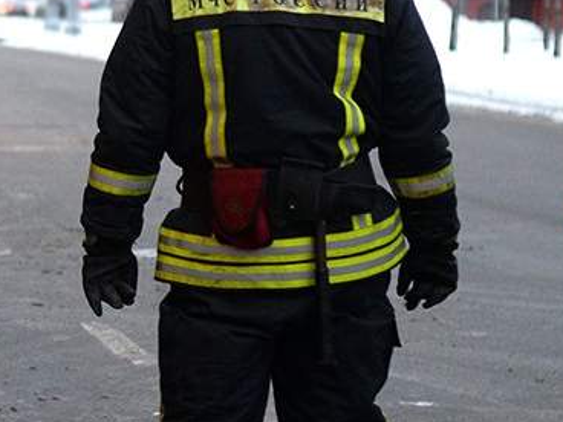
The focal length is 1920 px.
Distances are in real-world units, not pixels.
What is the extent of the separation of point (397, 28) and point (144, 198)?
0.62m

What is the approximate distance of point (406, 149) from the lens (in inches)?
154

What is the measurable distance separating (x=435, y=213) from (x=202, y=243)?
21.4 inches

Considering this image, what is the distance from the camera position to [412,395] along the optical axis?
276 inches

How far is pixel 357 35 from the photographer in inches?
148

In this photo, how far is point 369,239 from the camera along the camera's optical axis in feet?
12.7

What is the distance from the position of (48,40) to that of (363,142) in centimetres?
4980

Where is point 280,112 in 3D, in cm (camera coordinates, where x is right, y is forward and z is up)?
(0, 371, 19)

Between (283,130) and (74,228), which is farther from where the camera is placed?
(74,228)

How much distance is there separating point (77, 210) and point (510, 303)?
429cm

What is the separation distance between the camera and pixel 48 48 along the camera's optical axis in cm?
4884

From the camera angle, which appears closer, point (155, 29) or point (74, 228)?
point (155, 29)

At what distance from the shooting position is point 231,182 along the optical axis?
3719 mm

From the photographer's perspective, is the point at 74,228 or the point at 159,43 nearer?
the point at 159,43

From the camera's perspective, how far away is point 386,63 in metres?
3.84

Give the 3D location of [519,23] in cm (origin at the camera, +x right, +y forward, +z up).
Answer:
(618, 4990, 487)

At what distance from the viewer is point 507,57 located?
37.1 m

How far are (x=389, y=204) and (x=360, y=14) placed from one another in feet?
1.38

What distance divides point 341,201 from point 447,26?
4157cm

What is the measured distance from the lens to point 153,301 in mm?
8893

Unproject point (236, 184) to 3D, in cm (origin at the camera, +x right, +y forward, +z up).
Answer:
(-9, 371, 5)
